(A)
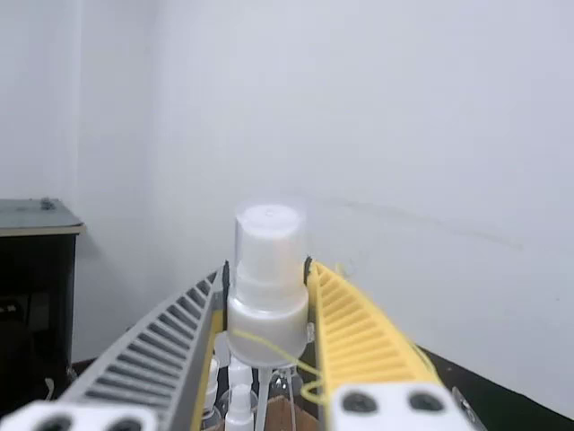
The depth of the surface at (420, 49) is 58.7 cm.
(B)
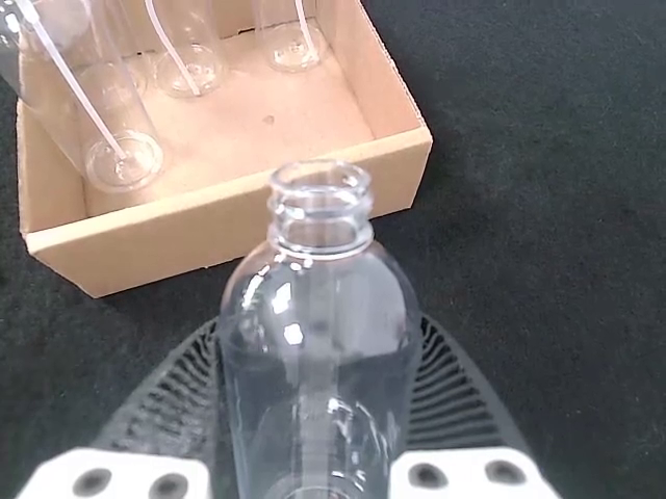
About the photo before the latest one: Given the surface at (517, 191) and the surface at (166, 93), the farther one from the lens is the surface at (166, 93).
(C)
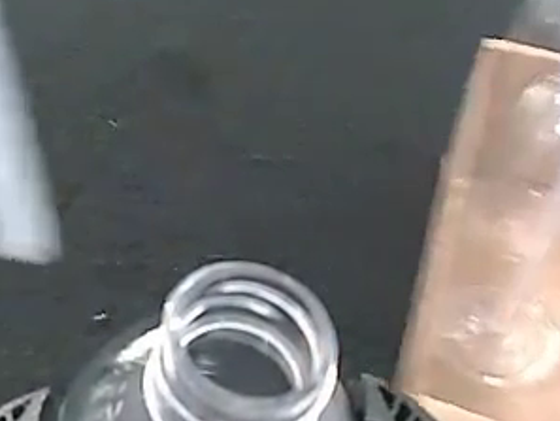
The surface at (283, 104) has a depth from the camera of 31.3 cm.
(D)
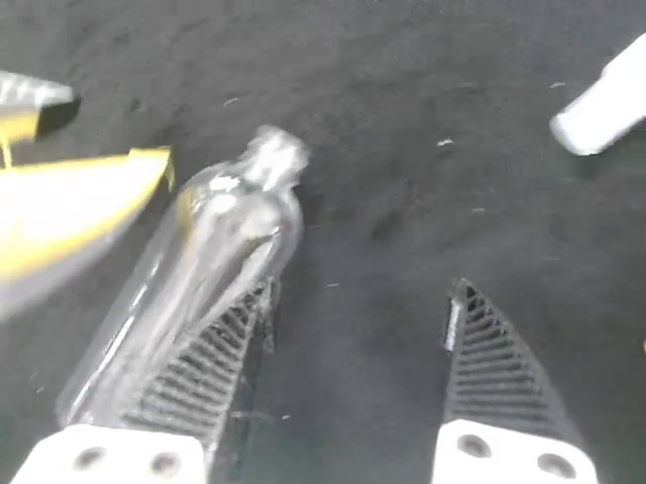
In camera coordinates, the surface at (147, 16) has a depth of 17.8 cm.
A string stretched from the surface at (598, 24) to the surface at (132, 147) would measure 17.5 cm.
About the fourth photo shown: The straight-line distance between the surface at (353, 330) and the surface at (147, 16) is 14.3 cm.
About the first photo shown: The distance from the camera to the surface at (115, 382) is 8.1 cm.
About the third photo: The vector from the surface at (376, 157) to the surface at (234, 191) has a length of 5.2 cm.
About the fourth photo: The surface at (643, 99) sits 14.6 cm from the camera.
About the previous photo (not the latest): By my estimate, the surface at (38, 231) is 26.6 cm from the camera.
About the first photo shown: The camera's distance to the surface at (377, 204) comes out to 65.6 cm.
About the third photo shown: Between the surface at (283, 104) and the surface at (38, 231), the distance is 10.1 cm.
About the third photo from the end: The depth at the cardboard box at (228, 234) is 19.8 cm.
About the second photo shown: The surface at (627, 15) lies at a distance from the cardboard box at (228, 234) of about 25.6 cm.
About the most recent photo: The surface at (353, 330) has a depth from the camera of 16.3 cm.
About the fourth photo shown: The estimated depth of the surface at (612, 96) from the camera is 14.9 cm.
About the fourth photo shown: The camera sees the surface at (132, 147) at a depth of 17.6 cm.
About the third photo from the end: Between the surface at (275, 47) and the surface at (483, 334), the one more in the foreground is the surface at (483, 334).
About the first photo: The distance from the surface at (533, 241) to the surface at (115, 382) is 55.0 cm.
